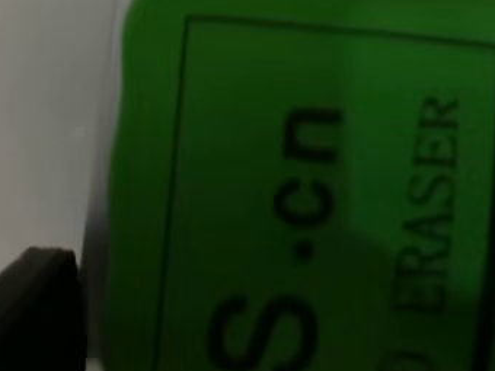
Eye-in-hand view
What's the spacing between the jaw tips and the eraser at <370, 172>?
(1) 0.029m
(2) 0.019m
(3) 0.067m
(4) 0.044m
(1) 0.029m
